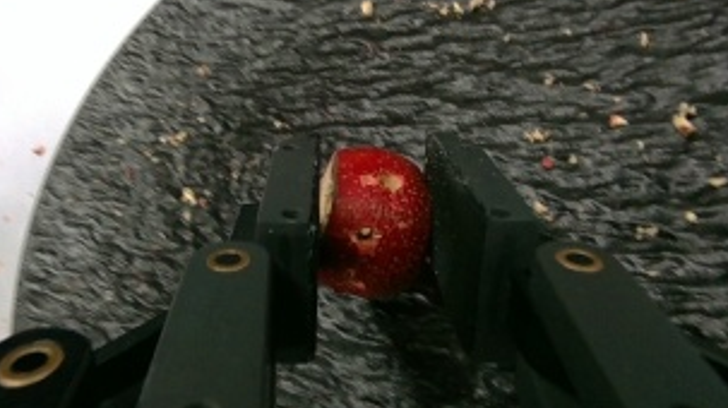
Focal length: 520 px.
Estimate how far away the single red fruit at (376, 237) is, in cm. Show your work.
True size: about 2.6 cm
Edges: (372, 299), (383, 150)
Size in pixels = sqrt((383 - 372)^2 + (299 - 150)^2) = 149 px
Distance from the camera = focal length * true size / size in pixels = 520 * 2.6 / 149 = 9.1 cm
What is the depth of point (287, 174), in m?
0.09
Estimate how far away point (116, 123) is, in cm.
18.2
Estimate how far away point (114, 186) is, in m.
0.17
